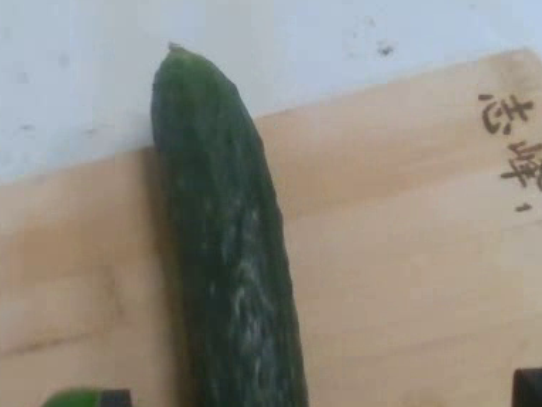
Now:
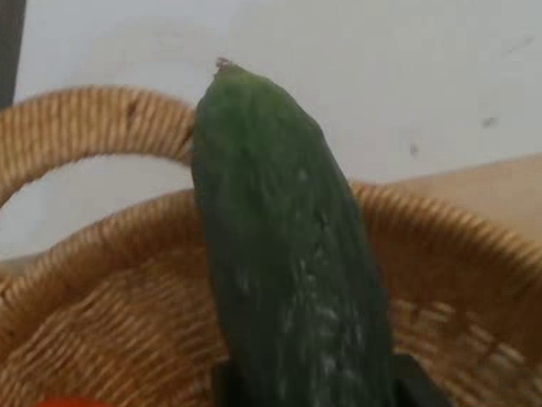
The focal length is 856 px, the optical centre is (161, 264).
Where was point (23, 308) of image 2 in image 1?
out of view
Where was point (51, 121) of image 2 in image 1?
out of view
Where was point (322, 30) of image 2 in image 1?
out of view
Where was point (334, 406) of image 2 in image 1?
moved
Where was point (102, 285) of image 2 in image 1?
out of view
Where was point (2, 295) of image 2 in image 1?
out of view
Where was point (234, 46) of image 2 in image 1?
out of view
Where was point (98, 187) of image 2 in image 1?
out of view
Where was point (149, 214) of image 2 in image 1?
out of view
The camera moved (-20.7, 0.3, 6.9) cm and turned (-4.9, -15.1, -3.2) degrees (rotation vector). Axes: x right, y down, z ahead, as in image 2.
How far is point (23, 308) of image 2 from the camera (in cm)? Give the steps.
Match in image 1: out of view, so can't triangulate
Depth by eye ≈ 29.0 cm
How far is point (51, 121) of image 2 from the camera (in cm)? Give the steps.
Match in image 1: out of view, so can't triangulate
Depth by eye ≈ 24.5 cm
